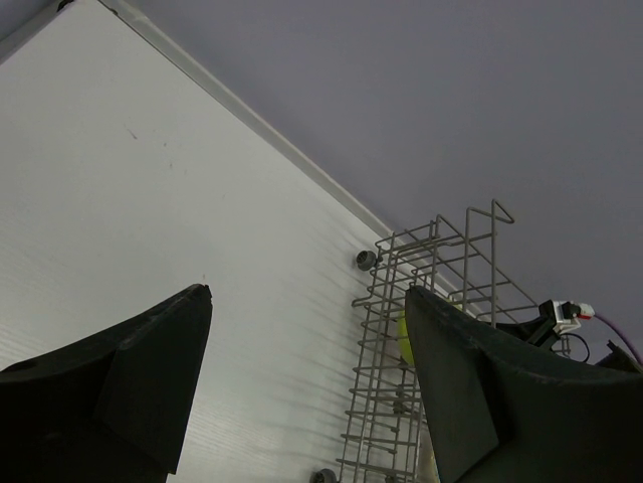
What's the distance to the spot at pixel <189, 139> from the camera position? [inches] A rough figure will do.
about 20 in

What's the distance to the spot at pixel <76, 185> from the camera position? [inches] A rough figure will do.
about 16 in

What's the distance to the spot at pixel <87, 152> from the camera position? [inches] A rough figure will do.
about 17 in

What's the distance to the spot at pixel <374, 300> from the camera position? [inches] A rough figure will do.
about 26 in

What's the distance to the spot at pixel <464, 63> from the camera position? [inches] A rough figure will do.
about 18 in

What's the distance to the spot at pixel <615, 275> from the camera position? [inches] A rough figure will do.
about 28 in

Camera-to-spot at pixel <176, 404> range? [inches] A rough figure will do.
about 4 in

